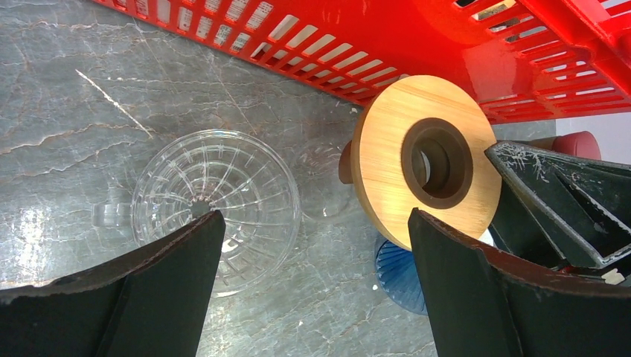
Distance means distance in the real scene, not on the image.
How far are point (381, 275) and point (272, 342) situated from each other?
142mm

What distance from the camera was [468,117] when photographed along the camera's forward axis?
0.743ft

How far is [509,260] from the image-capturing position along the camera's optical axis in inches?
3.49

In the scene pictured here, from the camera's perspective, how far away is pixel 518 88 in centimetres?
24.7

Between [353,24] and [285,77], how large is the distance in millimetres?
135

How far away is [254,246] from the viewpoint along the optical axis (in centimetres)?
29.5

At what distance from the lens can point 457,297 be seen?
0.098 meters

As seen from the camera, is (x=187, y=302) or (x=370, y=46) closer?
(x=187, y=302)

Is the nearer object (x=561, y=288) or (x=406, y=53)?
(x=561, y=288)

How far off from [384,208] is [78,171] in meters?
0.219

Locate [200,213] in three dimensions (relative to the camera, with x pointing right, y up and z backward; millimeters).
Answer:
(-102, -29, -272)

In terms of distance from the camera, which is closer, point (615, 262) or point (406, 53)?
point (615, 262)

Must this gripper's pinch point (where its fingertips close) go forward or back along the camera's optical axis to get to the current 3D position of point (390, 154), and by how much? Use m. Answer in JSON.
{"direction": "forward", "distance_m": 0.046}

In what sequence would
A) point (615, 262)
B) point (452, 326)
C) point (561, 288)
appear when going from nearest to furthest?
point (561, 288), point (452, 326), point (615, 262)

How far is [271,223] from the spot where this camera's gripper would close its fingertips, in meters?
0.164

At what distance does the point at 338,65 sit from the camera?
0.883 feet

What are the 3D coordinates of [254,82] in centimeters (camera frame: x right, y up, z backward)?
(-6.3, 9.3, -30.7)

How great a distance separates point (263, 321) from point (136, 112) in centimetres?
21.1

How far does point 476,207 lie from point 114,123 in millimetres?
274

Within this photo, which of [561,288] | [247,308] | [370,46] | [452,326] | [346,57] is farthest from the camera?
[247,308]

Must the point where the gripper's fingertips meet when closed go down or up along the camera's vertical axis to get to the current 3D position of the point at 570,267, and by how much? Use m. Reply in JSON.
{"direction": "down", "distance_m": 0.032}

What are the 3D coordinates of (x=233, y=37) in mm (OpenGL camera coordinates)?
(-68, 111, -250)

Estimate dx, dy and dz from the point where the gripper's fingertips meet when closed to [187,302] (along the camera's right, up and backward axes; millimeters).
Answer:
(-43, -23, 42)

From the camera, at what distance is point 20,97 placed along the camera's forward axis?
0.218 metres

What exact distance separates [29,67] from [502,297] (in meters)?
0.305

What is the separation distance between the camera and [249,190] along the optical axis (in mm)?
293

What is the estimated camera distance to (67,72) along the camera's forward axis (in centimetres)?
23.2
